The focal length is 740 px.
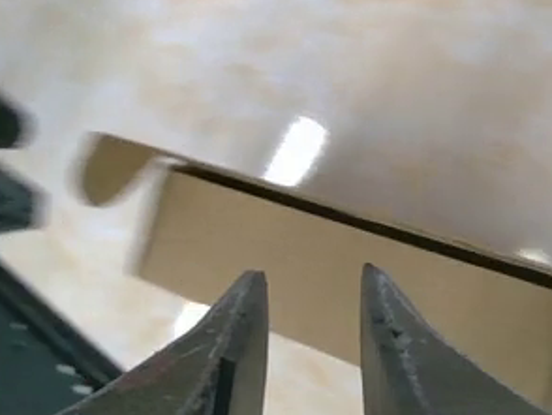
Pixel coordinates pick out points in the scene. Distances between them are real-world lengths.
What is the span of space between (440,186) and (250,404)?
258 mm

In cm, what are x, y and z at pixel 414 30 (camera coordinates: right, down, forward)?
(7.2, -9.2, 37.5)

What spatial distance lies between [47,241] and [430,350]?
390 millimetres

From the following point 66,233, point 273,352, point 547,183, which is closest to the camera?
point 547,183

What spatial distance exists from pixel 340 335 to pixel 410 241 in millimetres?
48

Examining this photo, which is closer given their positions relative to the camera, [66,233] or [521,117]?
[521,117]

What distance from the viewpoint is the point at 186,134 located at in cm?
42.4

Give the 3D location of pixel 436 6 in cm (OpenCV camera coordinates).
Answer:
(8.3, -10.4, 37.2)

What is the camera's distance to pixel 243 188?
0.286 metres

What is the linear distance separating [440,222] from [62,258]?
0.228 metres

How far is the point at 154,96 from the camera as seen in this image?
43.8 centimetres

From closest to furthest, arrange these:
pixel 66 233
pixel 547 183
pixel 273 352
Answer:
pixel 547 183 → pixel 273 352 → pixel 66 233

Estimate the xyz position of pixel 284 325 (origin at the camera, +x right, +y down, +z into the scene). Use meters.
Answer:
(0.004, 0.046, 0.290)

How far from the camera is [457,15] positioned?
14.43 inches

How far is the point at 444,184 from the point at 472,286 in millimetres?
117

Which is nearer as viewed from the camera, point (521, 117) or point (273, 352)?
point (521, 117)

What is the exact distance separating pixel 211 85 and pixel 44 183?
0.126 metres

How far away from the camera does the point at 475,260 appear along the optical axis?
0.821 feet

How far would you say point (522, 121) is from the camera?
346 mm

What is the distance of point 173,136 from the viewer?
42.8 centimetres

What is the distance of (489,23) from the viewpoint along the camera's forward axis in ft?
1.177

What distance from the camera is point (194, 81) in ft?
1.403
